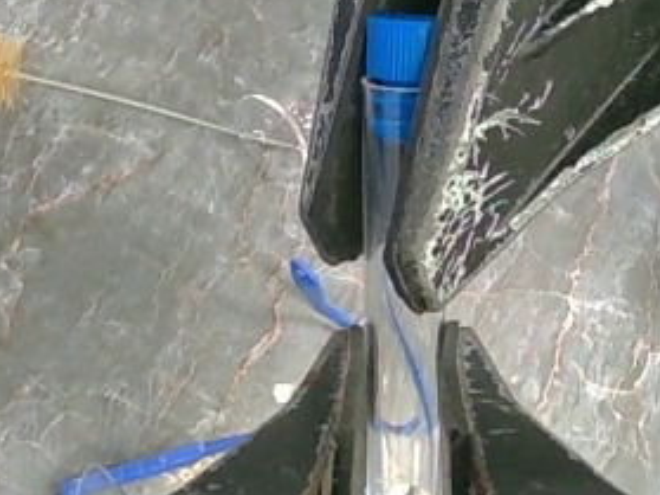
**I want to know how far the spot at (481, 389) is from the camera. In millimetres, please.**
113mm

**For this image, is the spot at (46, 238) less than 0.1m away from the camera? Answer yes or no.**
no

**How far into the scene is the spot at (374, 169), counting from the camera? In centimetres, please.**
13.0cm

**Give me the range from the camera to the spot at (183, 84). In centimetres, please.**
35.5cm

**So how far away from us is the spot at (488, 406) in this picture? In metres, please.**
0.107m

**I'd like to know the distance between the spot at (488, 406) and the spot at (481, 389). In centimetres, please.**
0.6cm

